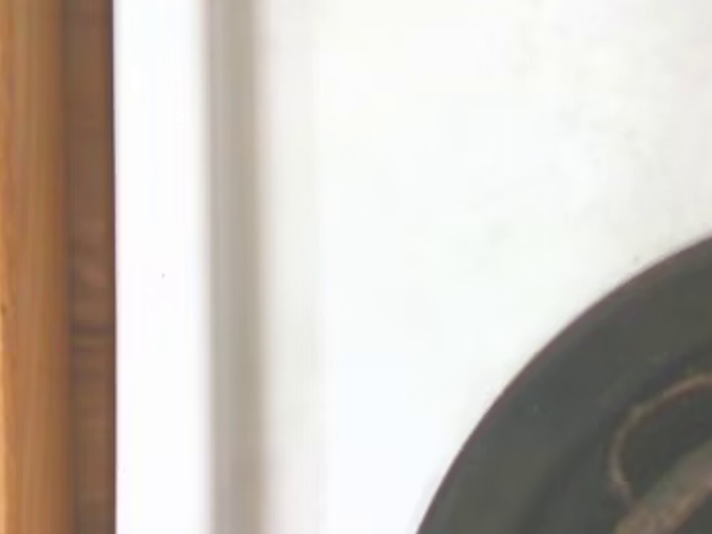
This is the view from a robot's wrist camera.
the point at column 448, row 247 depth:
9.6 in
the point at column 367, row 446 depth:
9.6 in
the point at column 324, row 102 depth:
9.8 in
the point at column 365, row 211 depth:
9.7 in
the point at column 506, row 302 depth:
9.5 in
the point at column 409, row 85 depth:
9.7 in
